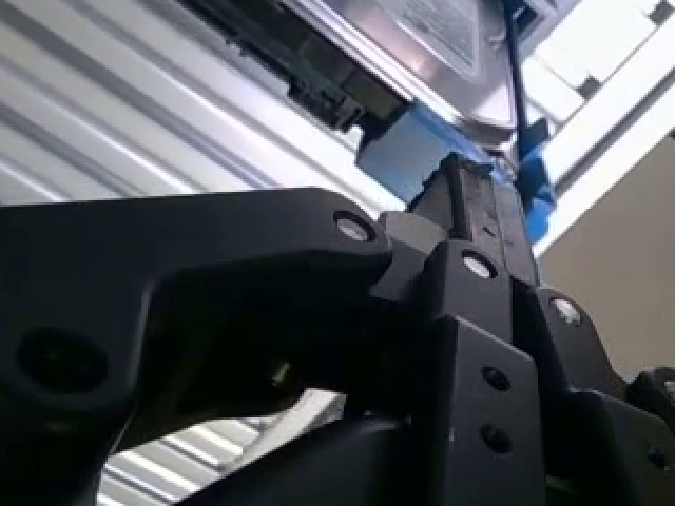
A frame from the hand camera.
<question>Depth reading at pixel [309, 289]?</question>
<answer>4.2 in</answer>
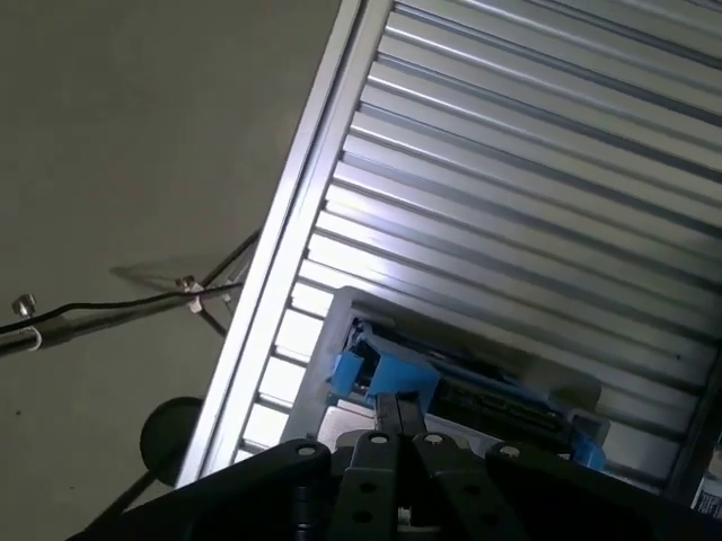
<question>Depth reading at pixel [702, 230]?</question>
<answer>13.4 in</answer>
